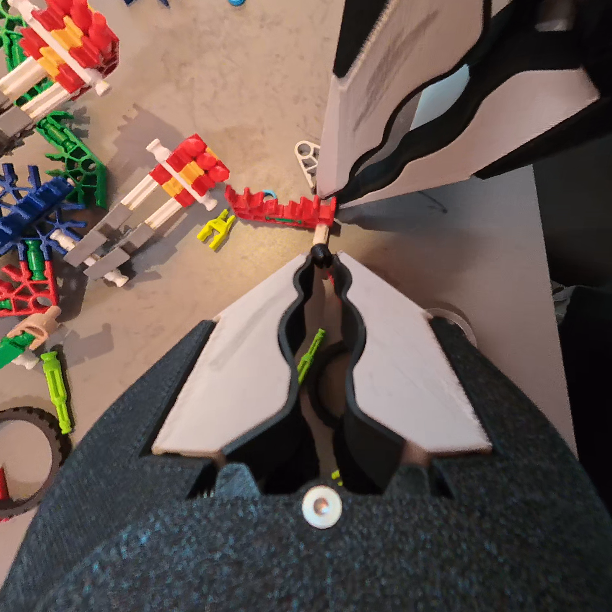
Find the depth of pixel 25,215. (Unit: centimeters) 12.7 cm from the camera.
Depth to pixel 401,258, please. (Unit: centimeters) Estimated at 16.5 cm.
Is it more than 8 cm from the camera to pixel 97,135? Yep
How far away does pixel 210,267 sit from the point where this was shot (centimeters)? The depth is 16.8 cm.
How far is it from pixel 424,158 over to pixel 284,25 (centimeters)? About 12.1 cm, straight-line.
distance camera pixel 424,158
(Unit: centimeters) I'd say 11.5 cm.
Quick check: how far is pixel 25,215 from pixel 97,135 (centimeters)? 6.9 cm or so.
